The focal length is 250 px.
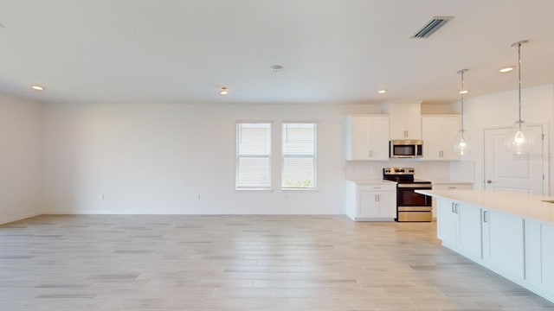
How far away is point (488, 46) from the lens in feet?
9.38

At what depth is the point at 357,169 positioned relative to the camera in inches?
235

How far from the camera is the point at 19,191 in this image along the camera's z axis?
17.7 feet

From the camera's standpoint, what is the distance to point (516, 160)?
4707mm

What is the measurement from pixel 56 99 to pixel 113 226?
10.6 ft

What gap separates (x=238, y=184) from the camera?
19.8 feet

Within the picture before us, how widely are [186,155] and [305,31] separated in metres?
4.39

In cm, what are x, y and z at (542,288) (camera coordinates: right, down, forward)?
(256, 129, 242)

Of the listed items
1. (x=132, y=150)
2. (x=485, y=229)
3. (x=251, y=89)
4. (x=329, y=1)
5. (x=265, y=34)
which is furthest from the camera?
(x=132, y=150)

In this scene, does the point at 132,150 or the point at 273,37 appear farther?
the point at 132,150

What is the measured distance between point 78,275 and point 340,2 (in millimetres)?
3948

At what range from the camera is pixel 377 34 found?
8.54 feet

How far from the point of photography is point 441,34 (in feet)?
8.51

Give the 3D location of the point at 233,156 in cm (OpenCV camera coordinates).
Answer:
(-104, 3, 597)

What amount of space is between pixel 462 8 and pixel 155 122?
5914 millimetres

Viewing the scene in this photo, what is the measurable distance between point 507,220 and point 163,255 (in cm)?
425

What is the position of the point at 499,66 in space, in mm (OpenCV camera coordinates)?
(3094, -1244, 3482)

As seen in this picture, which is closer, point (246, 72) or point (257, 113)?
point (246, 72)

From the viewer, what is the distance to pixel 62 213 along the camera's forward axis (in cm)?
589

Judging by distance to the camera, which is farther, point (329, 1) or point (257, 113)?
point (257, 113)

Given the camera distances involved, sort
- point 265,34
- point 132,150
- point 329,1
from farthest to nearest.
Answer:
1. point 132,150
2. point 265,34
3. point 329,1

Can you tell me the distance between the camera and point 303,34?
2.59 metres

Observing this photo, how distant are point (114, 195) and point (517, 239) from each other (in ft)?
23.5
